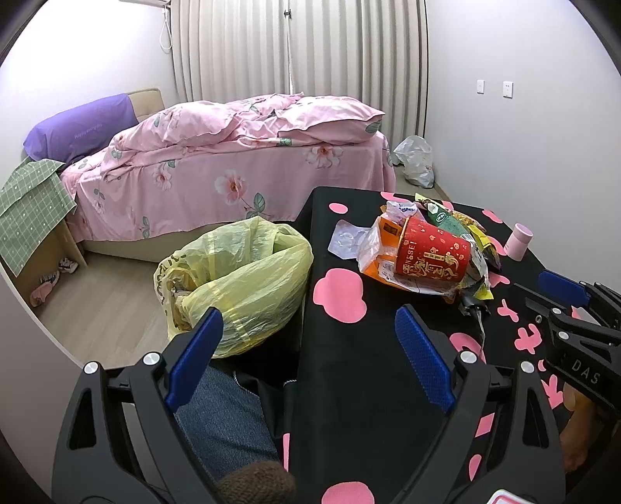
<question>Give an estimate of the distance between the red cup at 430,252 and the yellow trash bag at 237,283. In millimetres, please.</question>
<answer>230 mm</answer>
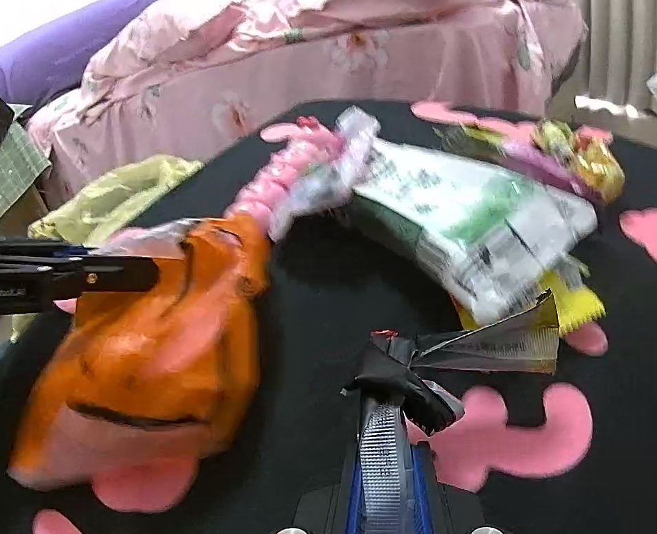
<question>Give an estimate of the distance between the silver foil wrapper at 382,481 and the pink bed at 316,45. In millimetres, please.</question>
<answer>674 mm</answer>
